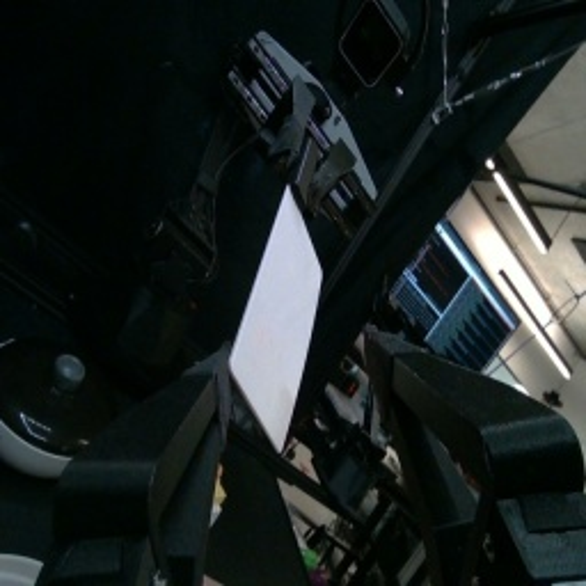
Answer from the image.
- the spot at column 511, row 481 z distance from camera (millimetres): 71
- depth at the spot at column 99, row 509 (millimetres): 69
- real distance the spot at column 99, row 509 to the spot at column 511, row 481 (millimetres): 81
